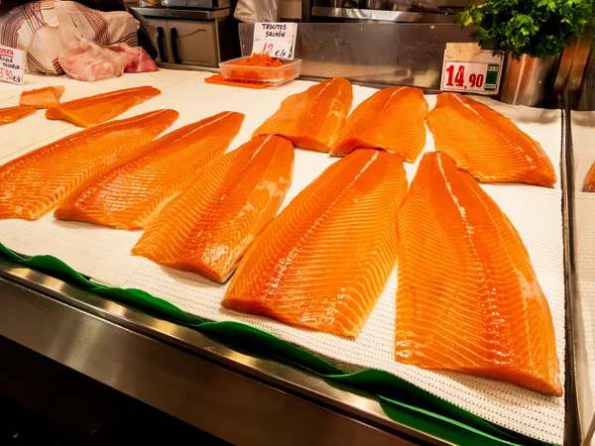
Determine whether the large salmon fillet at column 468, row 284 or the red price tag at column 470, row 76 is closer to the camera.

the large salmon fillet

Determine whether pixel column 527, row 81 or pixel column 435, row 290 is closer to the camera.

pixel column 435, row 290

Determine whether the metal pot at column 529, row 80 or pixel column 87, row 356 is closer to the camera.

pixel column 87, row 356

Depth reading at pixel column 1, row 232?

96.5 centimetres

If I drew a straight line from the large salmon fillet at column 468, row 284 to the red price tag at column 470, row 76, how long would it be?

75.4 centimetres

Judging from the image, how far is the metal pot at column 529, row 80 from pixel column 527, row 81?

0.5 centimetres

